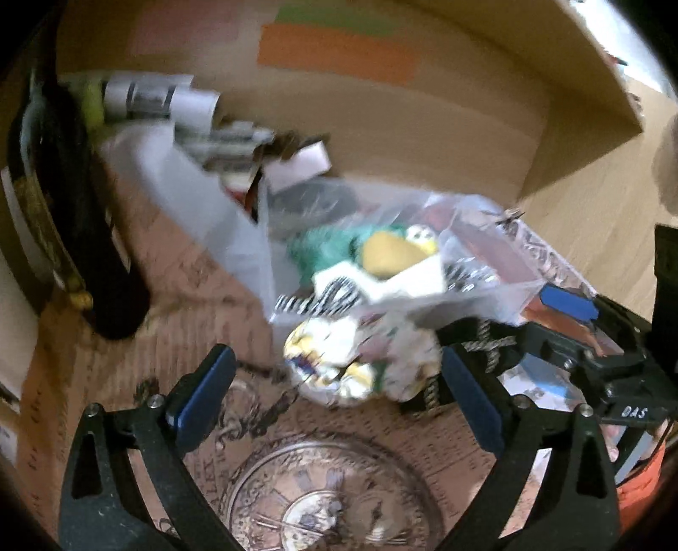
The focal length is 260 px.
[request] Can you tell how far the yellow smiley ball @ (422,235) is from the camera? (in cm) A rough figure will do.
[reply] Roughly 27 centimeters.
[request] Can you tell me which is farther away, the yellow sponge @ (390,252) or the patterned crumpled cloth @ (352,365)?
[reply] The yellow sponge.
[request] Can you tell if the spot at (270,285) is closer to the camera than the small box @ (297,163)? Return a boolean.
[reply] True
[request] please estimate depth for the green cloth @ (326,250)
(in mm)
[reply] Roughly 226 millimeters.
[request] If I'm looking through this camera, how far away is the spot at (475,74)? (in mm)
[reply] Roughly 267 millimeters.
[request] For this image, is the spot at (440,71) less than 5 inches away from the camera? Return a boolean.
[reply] False
